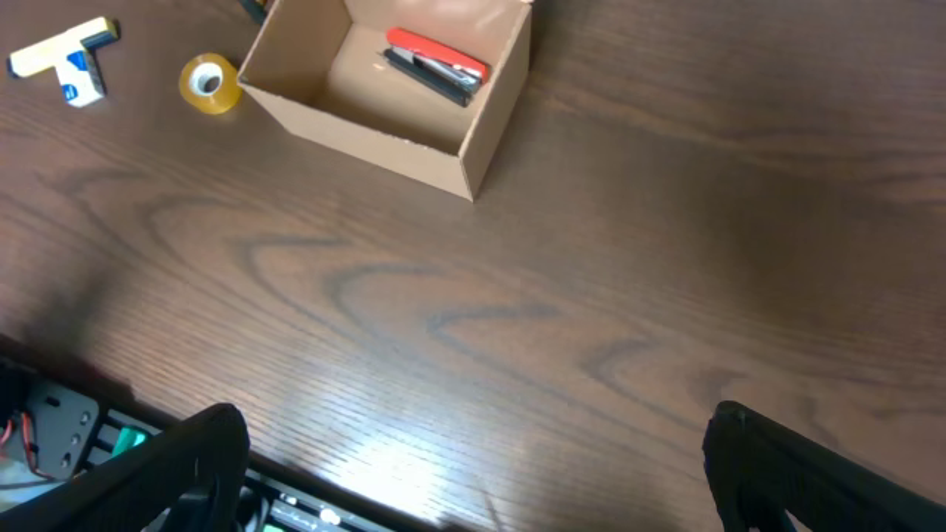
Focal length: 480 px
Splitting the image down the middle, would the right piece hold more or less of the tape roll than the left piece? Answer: less
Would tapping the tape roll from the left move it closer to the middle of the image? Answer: yes
